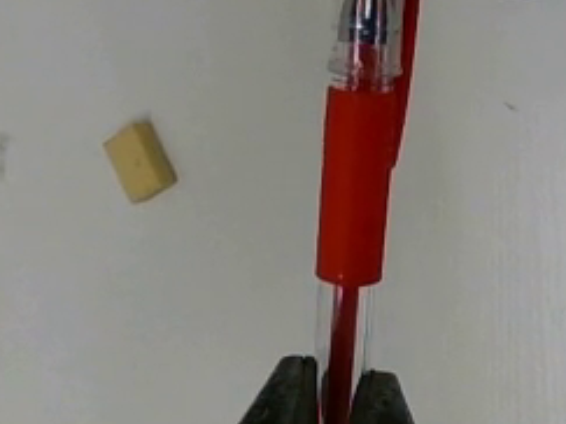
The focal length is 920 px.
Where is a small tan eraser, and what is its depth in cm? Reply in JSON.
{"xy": [136, 154], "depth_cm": 42.6}
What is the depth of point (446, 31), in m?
0.36
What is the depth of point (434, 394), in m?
0.40
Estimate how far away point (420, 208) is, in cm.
38.4
